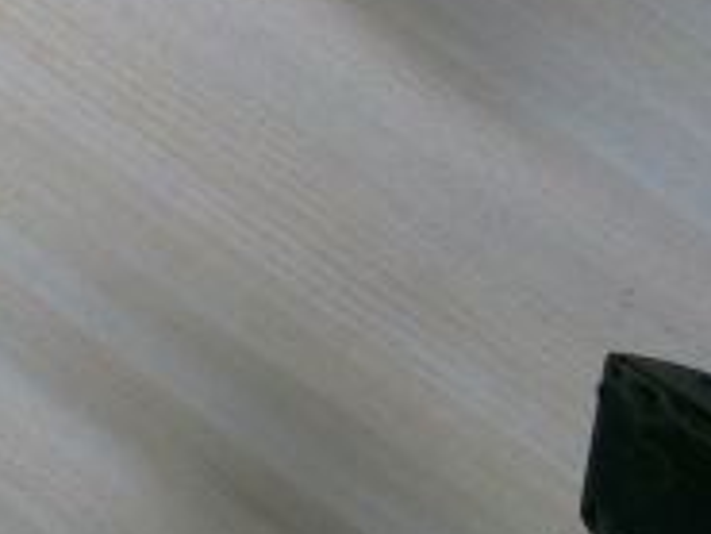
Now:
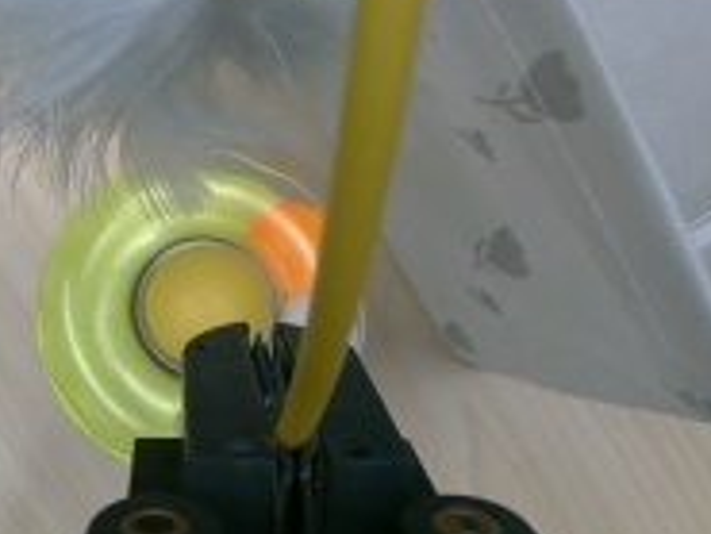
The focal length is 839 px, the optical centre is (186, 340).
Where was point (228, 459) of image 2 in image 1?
on the gripper
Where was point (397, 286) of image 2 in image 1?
out of view
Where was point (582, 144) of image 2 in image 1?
out of view
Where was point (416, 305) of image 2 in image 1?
out of view
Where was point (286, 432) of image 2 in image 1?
on the gripper
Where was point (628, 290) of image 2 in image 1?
out of view
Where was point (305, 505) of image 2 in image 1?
on the gripper
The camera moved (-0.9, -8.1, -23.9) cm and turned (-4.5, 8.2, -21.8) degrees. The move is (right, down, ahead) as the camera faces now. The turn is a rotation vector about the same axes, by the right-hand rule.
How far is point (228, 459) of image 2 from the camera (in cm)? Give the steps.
In image 1: it moves with the camera, so can't triangulate
Estimated depth ~ 8.4 cm
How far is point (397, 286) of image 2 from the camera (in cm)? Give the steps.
In image 1: out of view, so can't triangulate
Estimated depth ~ 39.2 cm
